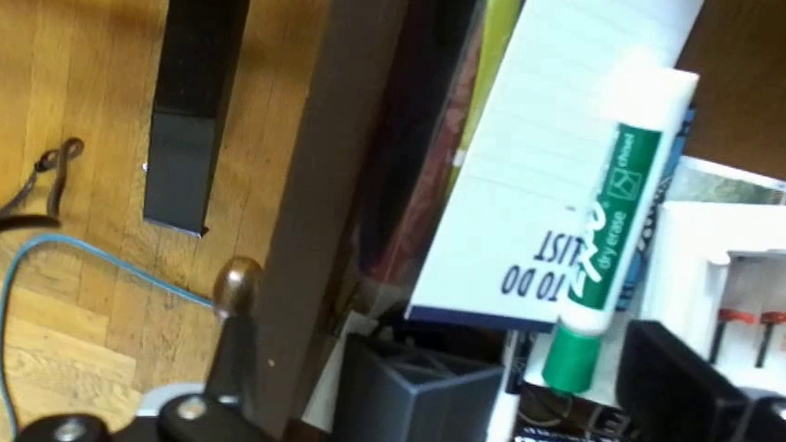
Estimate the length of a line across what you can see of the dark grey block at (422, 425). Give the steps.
True size ≈ 6.1 cm
Edges: (335, 405), (484, 440)
Size in pixels = √((484 - 335)² + (440 - 405)²) = 153 px
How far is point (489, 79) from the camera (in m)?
0.195
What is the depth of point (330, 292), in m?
0.214
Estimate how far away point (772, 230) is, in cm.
20.1
